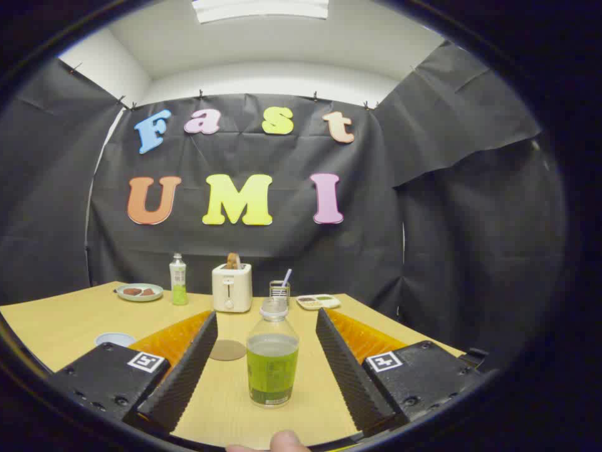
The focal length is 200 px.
distance from camera to the spot at 284,216 (millimetres): 954
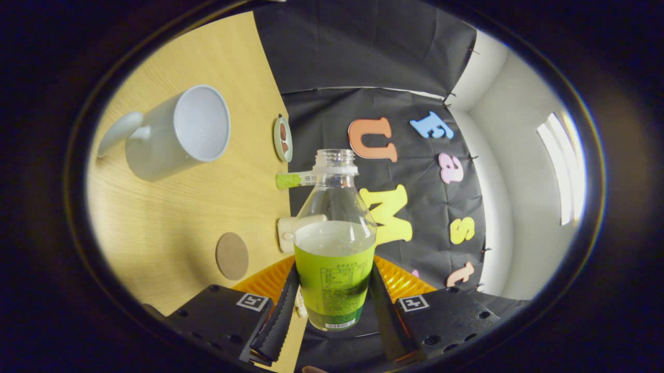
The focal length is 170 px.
distance from camera to the coaster located at 232,256 (millimetres): 278
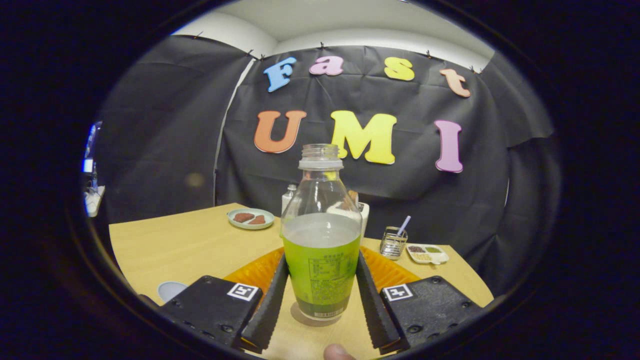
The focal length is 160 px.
distance from camera to the bottle located at 322,240 (millimetres): 95
